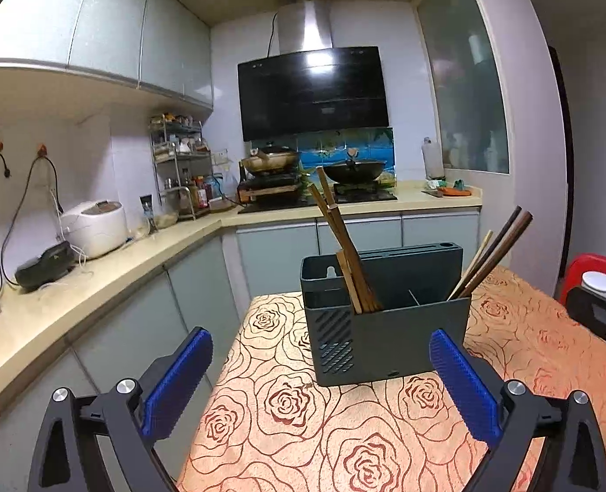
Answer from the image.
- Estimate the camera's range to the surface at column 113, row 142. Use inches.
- Roughly 36.8 inches
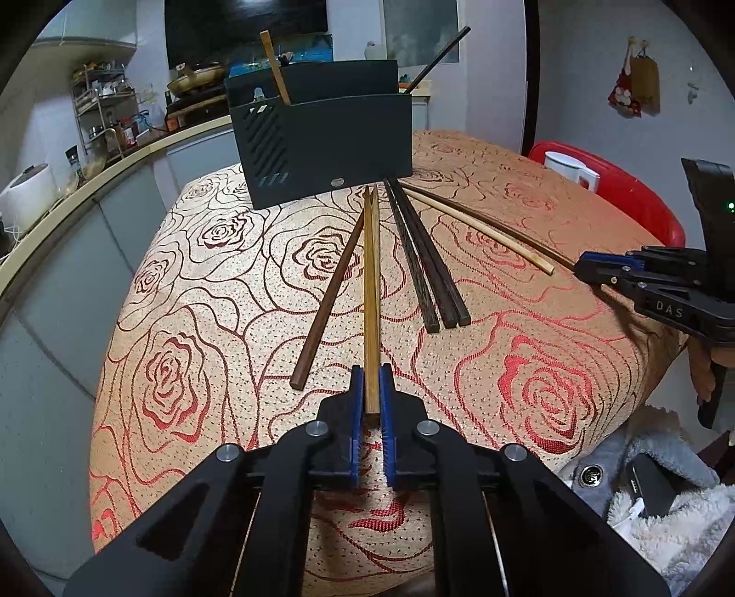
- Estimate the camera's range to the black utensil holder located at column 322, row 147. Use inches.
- Roughly 11.0 inches
